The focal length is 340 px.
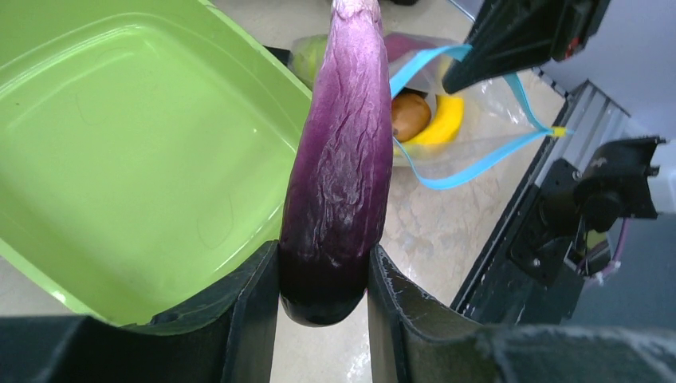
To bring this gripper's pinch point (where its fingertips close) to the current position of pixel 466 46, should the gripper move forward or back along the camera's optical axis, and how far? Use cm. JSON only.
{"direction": "forward", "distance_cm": 10.4}

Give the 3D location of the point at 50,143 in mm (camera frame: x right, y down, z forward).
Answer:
(-303, -51, 353)

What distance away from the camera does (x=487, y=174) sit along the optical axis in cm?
49.0

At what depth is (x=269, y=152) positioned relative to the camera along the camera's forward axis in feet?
1.358

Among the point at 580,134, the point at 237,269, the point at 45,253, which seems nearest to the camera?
the point at 237,269

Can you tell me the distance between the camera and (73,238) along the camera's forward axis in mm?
324

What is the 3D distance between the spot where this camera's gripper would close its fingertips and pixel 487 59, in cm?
20.5

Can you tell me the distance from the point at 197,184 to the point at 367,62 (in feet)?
0.967

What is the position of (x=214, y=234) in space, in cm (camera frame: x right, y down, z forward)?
(-13.6, 4.5, 36.5)

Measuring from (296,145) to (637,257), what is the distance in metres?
0.516

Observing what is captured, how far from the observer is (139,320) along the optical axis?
11.00 inches

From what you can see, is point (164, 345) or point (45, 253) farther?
point (45, 253)

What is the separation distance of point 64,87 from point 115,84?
0.160 ft

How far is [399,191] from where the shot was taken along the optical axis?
17.43 inches

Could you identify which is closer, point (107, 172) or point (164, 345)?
point (164, 345)

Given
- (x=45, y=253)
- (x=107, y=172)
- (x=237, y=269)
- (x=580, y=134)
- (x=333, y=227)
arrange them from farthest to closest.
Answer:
(x=580, y=134) → (x=107, y=172) → (x=45, y=253) → (x=333, y=227) → (x=237, y=269)

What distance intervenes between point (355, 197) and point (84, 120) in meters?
0.380

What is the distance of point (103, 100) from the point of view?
382 millimetres

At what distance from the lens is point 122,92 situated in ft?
1.284

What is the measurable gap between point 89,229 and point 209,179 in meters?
0.122

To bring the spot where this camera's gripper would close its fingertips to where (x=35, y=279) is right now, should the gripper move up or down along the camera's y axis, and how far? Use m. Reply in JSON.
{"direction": "down", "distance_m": 0.038}

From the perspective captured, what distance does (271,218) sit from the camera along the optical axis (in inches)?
15.24

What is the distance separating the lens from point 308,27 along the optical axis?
0.497 m

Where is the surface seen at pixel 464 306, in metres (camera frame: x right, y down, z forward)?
(0.146, 0.136, 0.409)

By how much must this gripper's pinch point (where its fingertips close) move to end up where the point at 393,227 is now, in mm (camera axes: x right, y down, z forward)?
(70, 19, 275)

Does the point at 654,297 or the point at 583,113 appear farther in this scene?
the point at 583,113

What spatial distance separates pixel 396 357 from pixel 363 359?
33.1 cm
